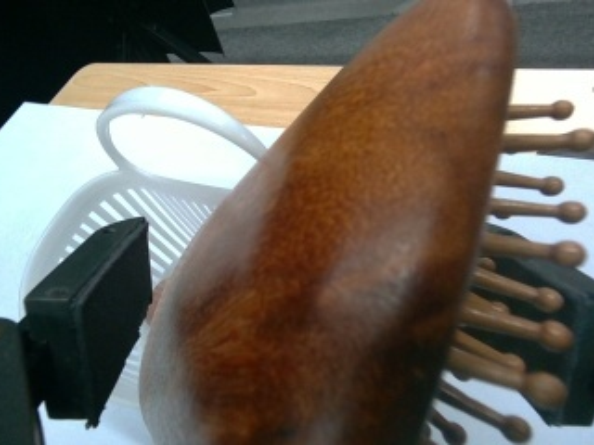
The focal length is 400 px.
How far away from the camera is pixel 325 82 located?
1.192ft

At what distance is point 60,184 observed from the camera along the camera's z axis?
1.150ft

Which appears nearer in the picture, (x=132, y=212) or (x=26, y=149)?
(x=132, y=212)

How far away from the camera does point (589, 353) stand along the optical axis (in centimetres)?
6.6

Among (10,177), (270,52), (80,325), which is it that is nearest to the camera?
(80,325)

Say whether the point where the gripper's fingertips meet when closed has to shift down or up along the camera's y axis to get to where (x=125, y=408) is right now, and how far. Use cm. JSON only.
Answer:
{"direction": "down", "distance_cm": 10.0}

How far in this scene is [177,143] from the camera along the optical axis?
343 mm

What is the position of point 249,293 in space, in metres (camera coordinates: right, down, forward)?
(-0.005, 0.008, 0.045)

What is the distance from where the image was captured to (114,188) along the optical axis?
7.81 inches

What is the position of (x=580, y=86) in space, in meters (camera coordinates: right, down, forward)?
(0.194, -0.094, 0.295)

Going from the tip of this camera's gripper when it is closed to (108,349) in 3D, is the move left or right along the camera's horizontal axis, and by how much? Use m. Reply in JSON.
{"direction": "left", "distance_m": 0.032}

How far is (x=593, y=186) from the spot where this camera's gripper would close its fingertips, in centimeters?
20.2

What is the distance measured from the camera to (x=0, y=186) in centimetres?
37.3

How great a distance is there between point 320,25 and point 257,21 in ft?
0.889

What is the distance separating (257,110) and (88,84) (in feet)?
0.838

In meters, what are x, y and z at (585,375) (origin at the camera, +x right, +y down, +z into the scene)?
(0.045, 0.024, 0.067)

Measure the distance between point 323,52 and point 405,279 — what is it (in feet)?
4.706

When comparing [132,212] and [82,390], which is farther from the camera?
[132,212]

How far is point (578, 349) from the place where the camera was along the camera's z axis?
65 mm

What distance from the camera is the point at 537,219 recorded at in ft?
0.754

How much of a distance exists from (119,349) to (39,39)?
129.8 centimetres

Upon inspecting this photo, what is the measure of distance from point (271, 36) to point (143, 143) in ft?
4.186

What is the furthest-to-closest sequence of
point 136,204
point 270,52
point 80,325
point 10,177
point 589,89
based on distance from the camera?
point 270,52 → point 10,177 → point 589,89 → point 136,204 → point 80,325

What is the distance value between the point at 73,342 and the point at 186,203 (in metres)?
0.133

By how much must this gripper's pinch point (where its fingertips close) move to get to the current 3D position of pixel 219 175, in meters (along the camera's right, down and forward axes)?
(-0.059, -0.043, 0.197)

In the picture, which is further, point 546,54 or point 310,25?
point 310,25

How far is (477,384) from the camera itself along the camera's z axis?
0.636 feet
